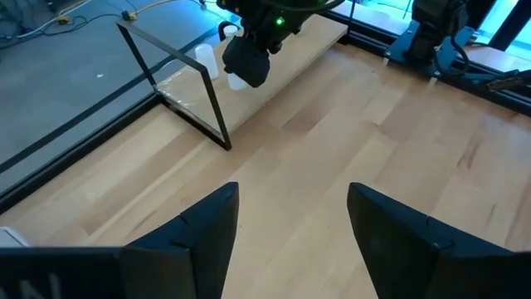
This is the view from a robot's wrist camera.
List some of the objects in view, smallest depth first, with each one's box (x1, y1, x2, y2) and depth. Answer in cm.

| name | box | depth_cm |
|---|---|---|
| wooden board | [0, 44, 531, 299] | 45.1 |
| black rectangular frame | [117, 20, 231, 150] | 45.5 |
| white plastic bottle | [195, 43, 219, 80] | 48.7 |

